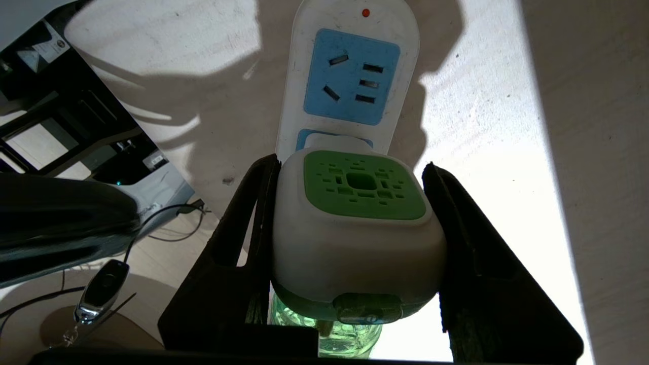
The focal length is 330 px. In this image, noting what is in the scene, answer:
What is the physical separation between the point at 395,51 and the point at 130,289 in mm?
1546

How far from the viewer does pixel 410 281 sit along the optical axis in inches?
3.21

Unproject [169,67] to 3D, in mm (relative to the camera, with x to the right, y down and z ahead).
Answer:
(-79, -58, 164)

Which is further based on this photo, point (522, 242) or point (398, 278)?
point (522, 242)

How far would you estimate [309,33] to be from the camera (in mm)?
147

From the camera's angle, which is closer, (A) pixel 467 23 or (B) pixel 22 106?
(A) pixel 467 23

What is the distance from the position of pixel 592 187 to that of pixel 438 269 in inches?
7.44

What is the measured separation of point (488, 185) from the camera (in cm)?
20.3

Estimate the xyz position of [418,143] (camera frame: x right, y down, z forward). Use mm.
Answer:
(53, -23, 188)

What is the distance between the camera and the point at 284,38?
0.16 m

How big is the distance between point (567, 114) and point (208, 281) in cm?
20.8

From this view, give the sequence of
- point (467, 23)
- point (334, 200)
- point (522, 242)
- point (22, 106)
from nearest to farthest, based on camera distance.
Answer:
point (334, 200) < point (467, 23) < point (522, 242) < point (22, 106)

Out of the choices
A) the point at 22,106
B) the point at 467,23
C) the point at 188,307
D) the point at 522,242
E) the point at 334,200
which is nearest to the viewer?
the point at 188,307

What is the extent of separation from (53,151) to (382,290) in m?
1.18

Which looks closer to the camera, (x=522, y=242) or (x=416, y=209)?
(x=416, y=209)

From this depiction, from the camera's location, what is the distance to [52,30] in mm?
665

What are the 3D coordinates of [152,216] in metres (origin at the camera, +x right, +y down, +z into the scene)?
(-0.424, 0.081, 0.797)

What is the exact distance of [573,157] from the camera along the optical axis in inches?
7.76

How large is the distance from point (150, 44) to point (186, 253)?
1235 mm

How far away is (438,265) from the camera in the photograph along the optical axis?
84 millimetres

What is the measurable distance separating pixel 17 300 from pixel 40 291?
0.11 meters

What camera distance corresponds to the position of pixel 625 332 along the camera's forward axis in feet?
0.90

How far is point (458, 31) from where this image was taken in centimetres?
16.3
